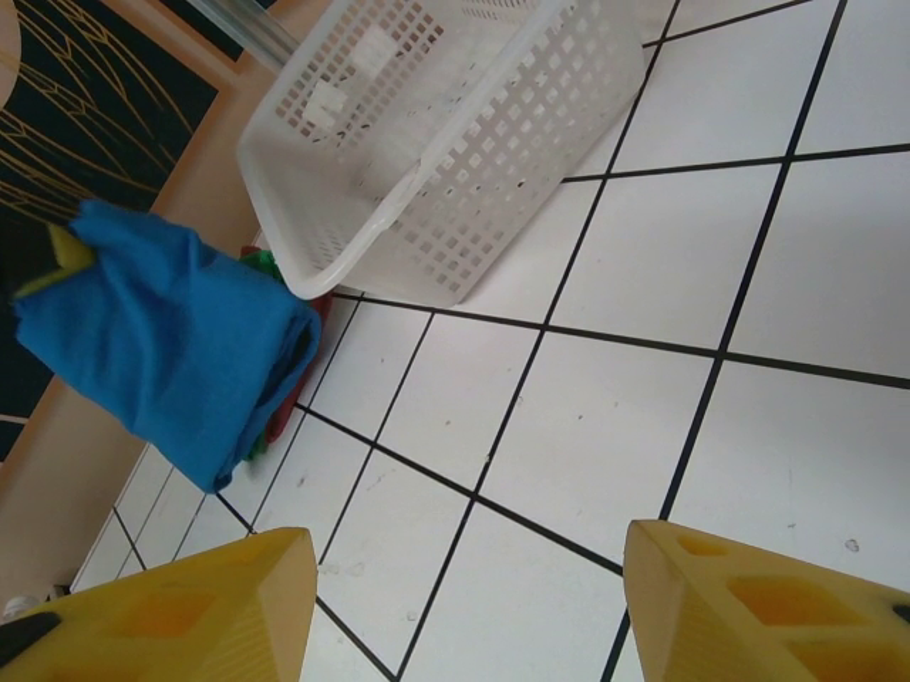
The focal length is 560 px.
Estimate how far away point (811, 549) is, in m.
0.191
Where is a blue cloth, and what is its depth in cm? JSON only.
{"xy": [178, 337], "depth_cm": 42.6}
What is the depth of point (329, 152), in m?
0.553
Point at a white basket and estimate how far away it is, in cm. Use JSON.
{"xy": [413, 135], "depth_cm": 51.7}
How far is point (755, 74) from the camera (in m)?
0.290
